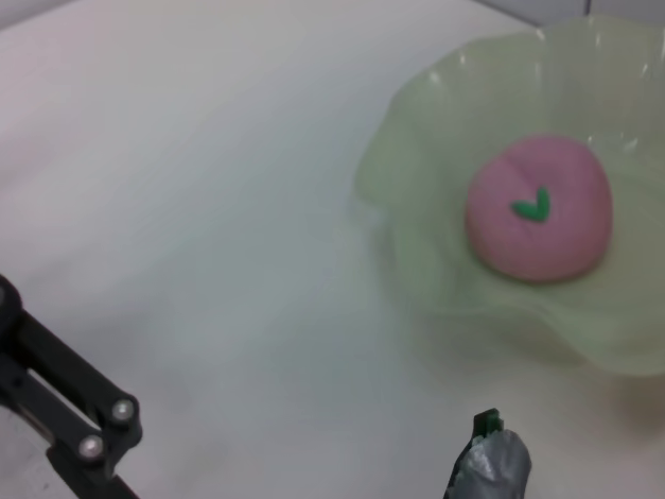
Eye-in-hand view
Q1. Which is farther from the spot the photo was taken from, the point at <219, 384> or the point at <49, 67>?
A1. point at <49, 67>

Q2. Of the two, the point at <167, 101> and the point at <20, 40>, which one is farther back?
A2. point at <20, 40>

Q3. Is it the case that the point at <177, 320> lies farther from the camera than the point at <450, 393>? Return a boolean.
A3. True

